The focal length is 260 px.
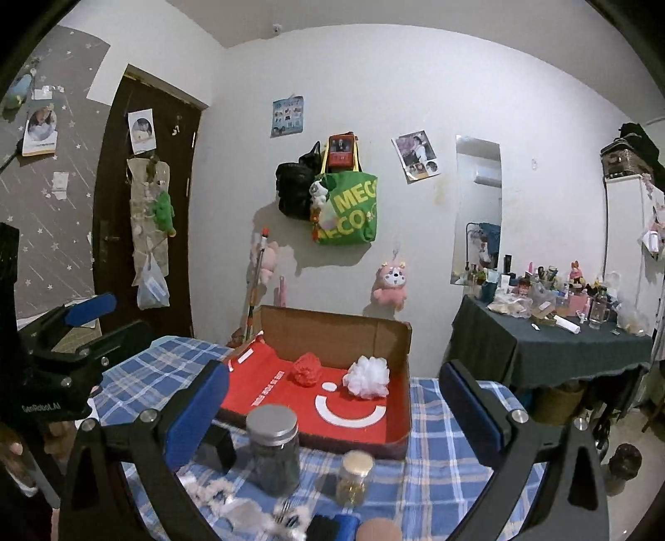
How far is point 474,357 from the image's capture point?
1.036 m

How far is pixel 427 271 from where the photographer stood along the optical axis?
1.354 m

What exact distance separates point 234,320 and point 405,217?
128.1cm

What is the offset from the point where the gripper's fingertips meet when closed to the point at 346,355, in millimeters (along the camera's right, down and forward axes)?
(29, 117, 448)

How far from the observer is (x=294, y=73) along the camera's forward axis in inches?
48.63

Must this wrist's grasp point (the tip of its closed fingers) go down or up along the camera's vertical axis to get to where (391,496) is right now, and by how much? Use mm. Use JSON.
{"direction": "down", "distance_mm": 238}

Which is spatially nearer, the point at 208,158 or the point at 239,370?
the point at 239,370

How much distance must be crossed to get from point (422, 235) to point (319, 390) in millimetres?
1095

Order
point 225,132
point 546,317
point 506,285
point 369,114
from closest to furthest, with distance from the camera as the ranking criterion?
point 546,317 → point 506,285 → point 369,114 → point 225,132

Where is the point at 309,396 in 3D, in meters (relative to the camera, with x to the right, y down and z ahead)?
(-0.047, 0.214, 0.475)

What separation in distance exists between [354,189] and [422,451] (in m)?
1.141

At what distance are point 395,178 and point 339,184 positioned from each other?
0.338 metres

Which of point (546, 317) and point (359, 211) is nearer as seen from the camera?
point (546, 317)

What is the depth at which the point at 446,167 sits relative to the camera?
1.213 metres

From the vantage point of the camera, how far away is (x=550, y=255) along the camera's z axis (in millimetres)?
1162

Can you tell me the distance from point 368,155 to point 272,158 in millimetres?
582

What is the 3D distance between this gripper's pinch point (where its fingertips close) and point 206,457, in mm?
289

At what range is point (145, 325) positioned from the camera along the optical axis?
0.122 meters

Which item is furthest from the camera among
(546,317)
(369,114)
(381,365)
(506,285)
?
(369,114)

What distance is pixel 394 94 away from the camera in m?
1.170

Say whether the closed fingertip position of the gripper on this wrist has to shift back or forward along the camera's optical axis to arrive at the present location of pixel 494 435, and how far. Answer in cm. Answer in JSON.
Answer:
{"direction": "back", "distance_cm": 7.0}

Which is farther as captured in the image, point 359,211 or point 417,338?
point 417,338

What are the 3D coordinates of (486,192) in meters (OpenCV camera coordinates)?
(0.876, -0.549, 1.192)

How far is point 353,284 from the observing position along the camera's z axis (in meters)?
1.448

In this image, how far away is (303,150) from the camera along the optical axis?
1.344 m

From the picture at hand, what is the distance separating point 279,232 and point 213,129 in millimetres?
974

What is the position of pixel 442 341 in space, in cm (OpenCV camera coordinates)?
(65.8, 31.5, 141.6)
